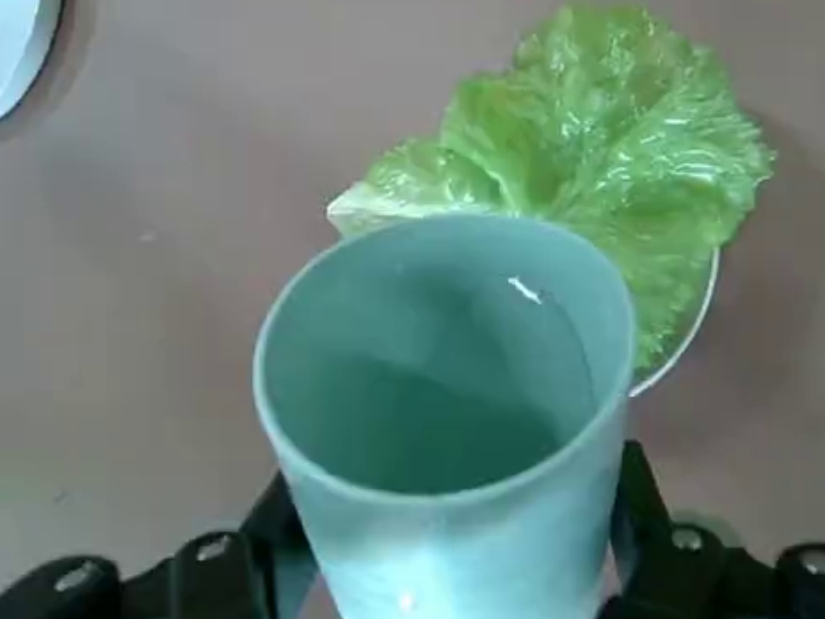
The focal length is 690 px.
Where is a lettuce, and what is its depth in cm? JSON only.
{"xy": [598, 175], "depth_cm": 24.1}
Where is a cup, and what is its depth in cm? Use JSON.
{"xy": [445, 450], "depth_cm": 16.3}
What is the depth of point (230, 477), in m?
0.371
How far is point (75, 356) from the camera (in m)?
0.453
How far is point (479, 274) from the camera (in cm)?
14.4
